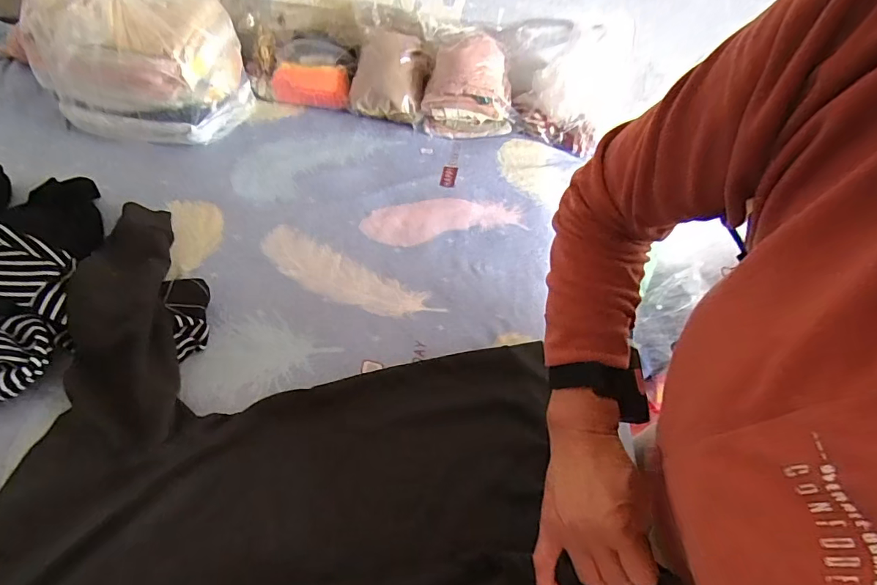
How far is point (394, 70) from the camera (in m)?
1.01
